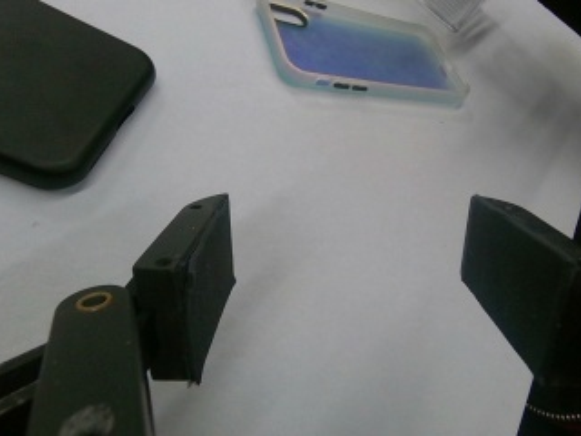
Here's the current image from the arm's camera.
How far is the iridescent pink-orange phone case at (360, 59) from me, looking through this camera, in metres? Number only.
0.256
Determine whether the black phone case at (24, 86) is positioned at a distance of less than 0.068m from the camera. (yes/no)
No
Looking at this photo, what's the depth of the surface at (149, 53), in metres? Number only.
0.190
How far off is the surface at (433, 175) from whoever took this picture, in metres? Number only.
0.226
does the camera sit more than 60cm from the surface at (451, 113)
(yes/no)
No
